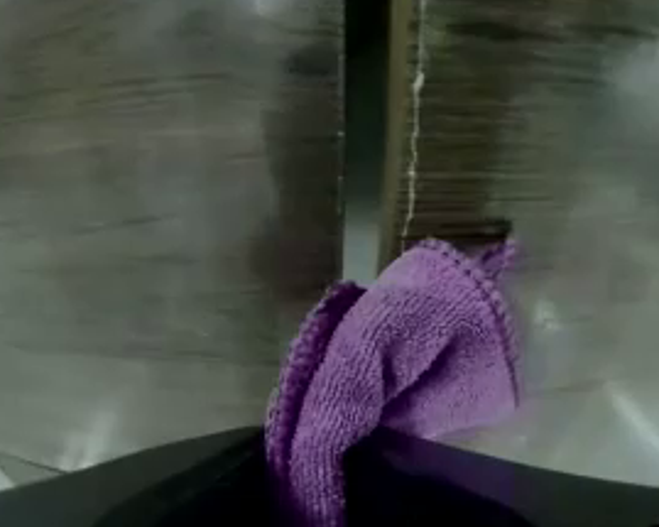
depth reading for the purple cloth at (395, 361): 9.5 cm
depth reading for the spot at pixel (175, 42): 11.0 cm
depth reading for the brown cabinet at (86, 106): 12.0 cm
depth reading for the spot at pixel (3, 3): 9.3 cm
